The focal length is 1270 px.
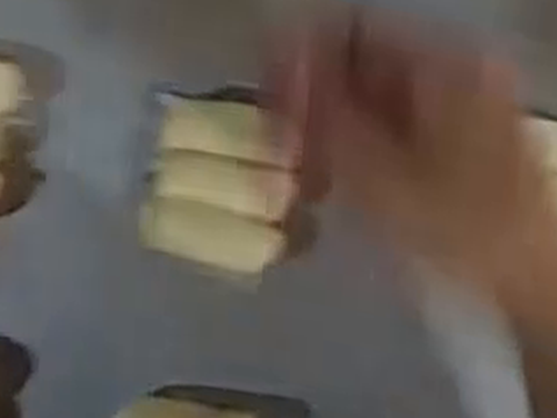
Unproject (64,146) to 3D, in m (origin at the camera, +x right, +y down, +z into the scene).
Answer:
(-0.102, -0.030, 0.601)

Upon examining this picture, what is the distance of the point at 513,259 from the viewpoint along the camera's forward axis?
475 millimetres

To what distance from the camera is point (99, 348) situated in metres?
0.61

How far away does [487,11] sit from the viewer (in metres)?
0.68

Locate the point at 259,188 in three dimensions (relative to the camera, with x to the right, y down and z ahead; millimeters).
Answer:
(-9, -10, 601)

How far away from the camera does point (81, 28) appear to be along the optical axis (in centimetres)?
60.0

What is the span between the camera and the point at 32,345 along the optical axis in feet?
2.00

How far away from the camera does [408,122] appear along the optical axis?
470 mm

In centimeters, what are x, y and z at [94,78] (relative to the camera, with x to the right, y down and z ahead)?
(-8.7, -6.2, 60.0)

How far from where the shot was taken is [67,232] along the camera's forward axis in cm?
60.5

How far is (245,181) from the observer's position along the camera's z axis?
1.968 ft

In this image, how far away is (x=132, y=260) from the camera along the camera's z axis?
60.9 centimetres
